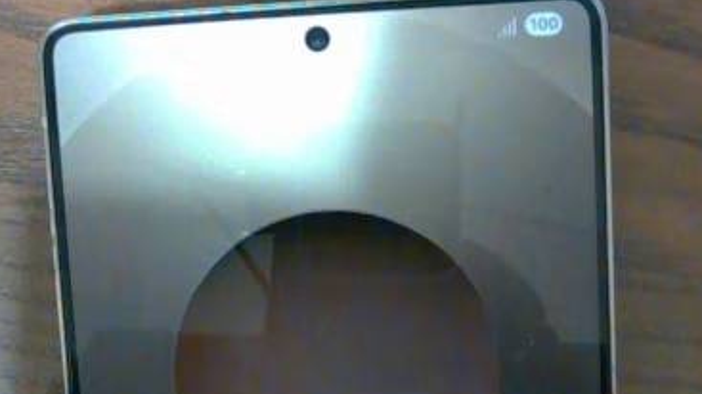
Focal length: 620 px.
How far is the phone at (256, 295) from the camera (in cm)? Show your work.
Real size ≈ 7.7 cm
Endpoints: (60, 300), (610, 287)
Apparent size = √((610 − 60)² + (300 − 287)²) = 550 px
Depth = focal length × real size ÷ apparent size = 620 × 7.7 ÷ 550 = 8.7 cm
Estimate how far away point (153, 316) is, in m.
0.087
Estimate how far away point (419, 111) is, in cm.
8.4
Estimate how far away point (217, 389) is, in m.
0.089
